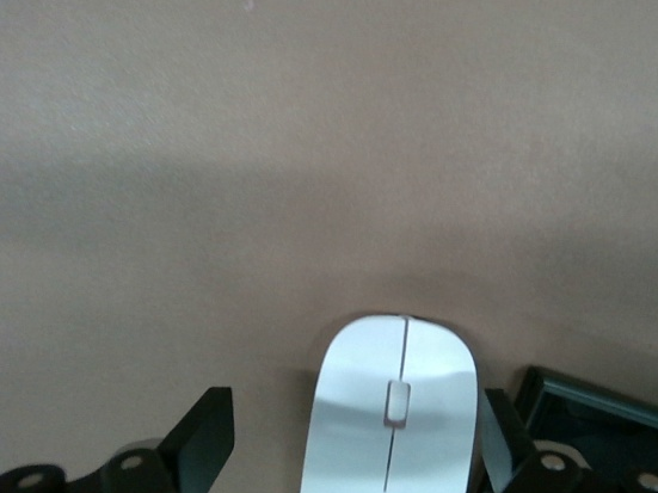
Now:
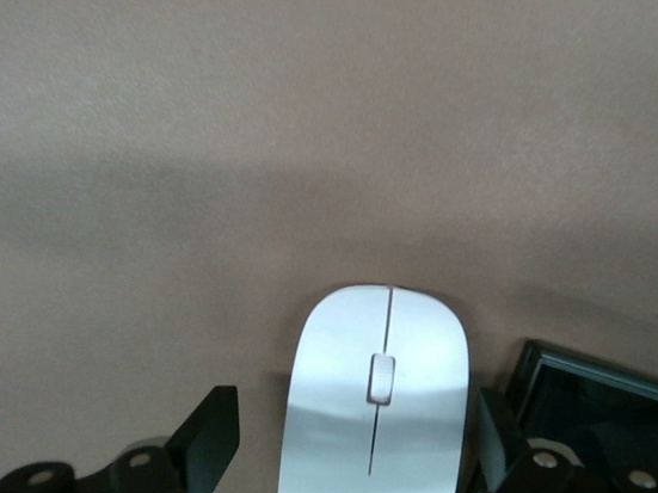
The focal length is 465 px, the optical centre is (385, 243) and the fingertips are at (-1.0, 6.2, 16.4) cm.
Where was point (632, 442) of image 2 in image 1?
[626, 464]
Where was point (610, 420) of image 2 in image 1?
[607, 445]
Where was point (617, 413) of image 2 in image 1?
[613, 439]
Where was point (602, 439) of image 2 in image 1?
[600, 461]
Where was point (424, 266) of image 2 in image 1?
[435, 293]
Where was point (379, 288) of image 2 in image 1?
[395, 318]
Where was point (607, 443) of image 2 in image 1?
[605, 464]
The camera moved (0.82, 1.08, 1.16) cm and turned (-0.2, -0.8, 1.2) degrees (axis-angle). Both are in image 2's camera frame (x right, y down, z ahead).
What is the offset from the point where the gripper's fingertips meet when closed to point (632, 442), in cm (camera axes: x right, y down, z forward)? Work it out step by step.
Match in image 1: (626, 464)
Lens distortion: small, but there's too little parallax to triangulate reliably
Depth: about 15.2 cm
Right of the camera: about 8.2 cm
Down from the camera: about 6.6 cm
From the fingertips = (right, down, depth) - fingertips = (8.2, 6.6, 15.2) - (-1.0, 6.2, 16.4) = (9.2, 0.4, -1.2) cm
Between the fingers? no
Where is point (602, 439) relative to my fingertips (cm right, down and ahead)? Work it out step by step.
Match in image 1: (600, 461)
Lens distortion: small
With the camera's turn undone = (600, 461) rotated by (0.2, 0.8, -1.2) degrees = (612, 456)
Disparity in y = 456 - 439 = 17 px
Pixels from centre = 456 - 243 = 213 px
Depth = (focal length * move down - pixels from centre * move ahead) / disparity = (465 * 1.08 - 213 * 1.16) / 17 = (502.2 - 247.08) / 17 = 255.12 / 17 = 15.0 cm
Right of the camera = (x - centre x) * depth / focal length = (602 - 385) * 15.0 / 465 = 7.0 cm
Down from the camera = (y - centre y) * depth / focal length = (439 - 243) * 15.0 / 465 = 6.3 cm
From the fingertips = (right, down, depth) - fingertips = (7.0, 6.3, 15.0) - (-1.0, 6.2, 16.4) = (8.0, 0.1, -1.4) cm
Between the fingers? no
